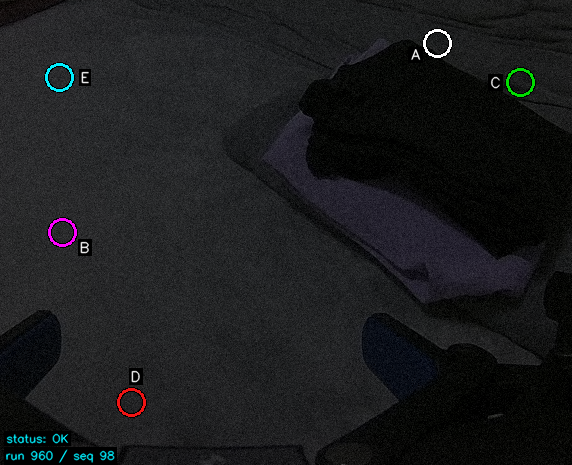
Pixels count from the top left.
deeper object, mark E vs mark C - mark E
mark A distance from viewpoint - 40 cm
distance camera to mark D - 21 cm
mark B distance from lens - 30 cm
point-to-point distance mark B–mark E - 29 cm
